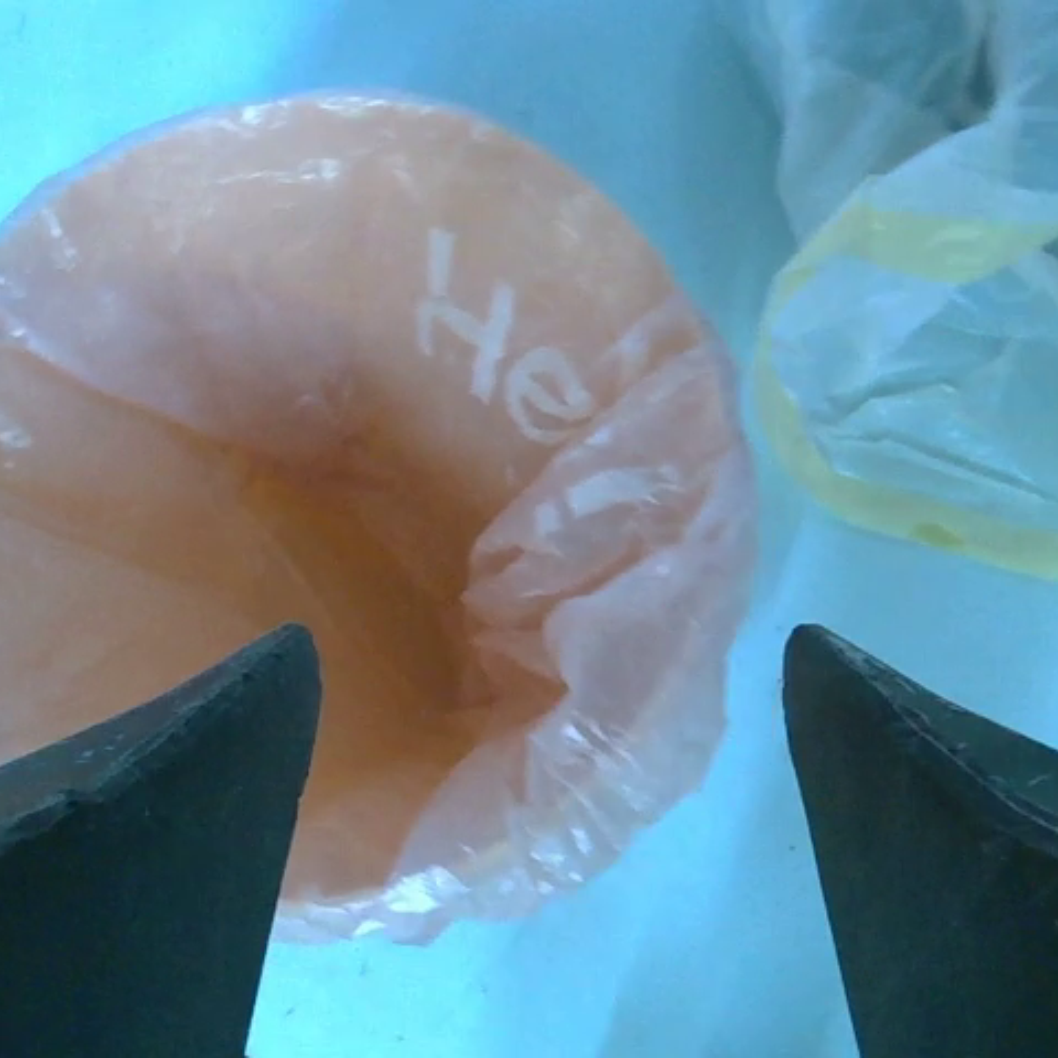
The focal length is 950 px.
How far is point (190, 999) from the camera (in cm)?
9.9
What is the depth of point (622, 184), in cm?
55.9
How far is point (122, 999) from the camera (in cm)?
8.3
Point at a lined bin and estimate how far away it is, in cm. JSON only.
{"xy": [270, 441], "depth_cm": 36.7}
